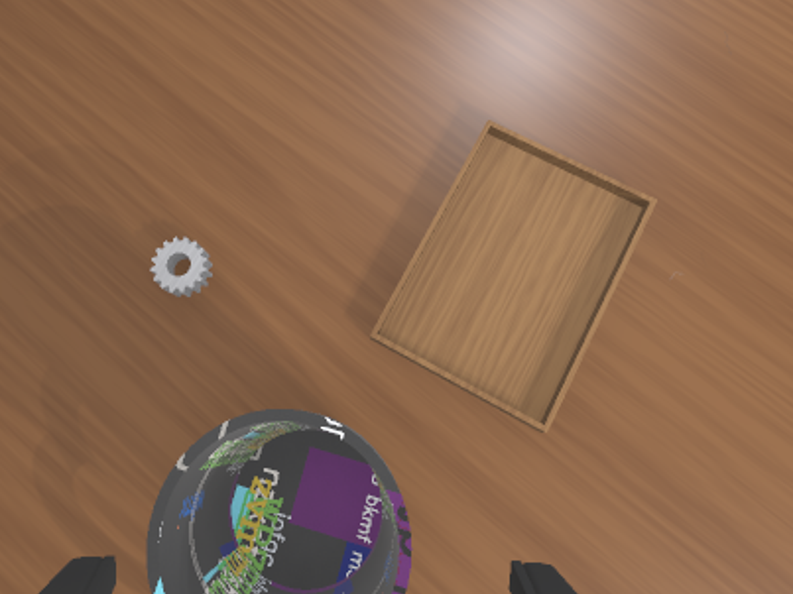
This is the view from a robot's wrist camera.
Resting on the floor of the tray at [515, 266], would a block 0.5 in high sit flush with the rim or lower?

no

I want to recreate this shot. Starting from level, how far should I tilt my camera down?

80 deg

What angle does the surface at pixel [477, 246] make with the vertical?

90 deg

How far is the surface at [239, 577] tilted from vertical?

4 deg

